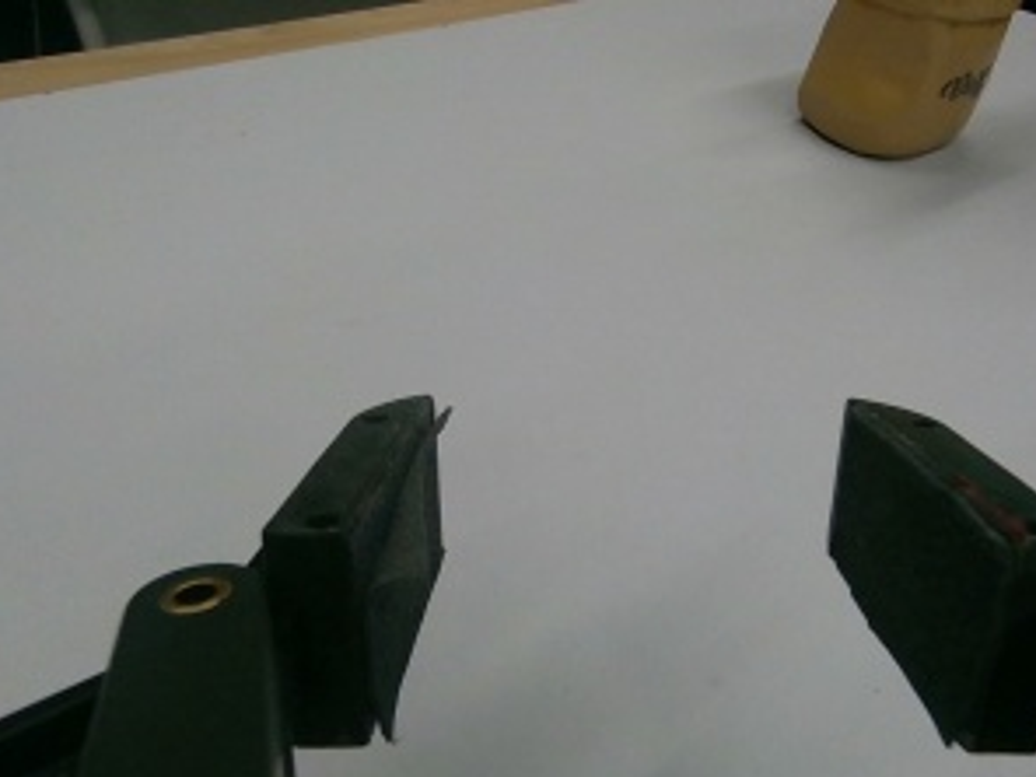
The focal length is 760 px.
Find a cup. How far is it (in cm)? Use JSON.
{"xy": [897, 78], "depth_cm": 32.1}
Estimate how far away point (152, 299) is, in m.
0.237
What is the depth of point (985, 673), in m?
0.072
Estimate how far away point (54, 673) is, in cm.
15.1
